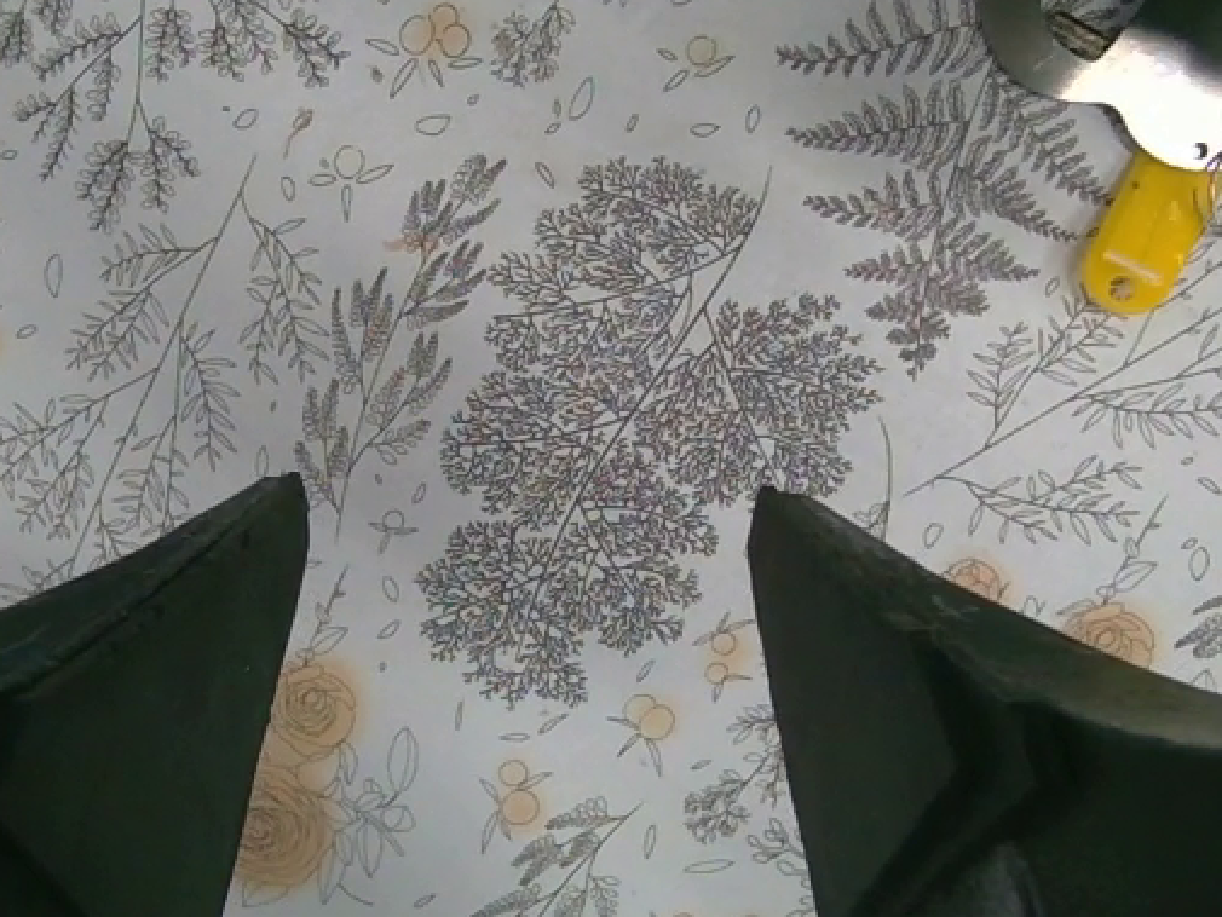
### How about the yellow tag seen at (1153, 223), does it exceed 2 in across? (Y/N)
N

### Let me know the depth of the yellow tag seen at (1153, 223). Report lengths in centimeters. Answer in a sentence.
Seen from the camera, the yellow tag seen at (1153, 223) lies at a depth of 25.6 cm.

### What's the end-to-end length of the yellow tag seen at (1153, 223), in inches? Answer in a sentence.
The estimated length of the yellow tag seen at (1153, 223) is 1.5 in.

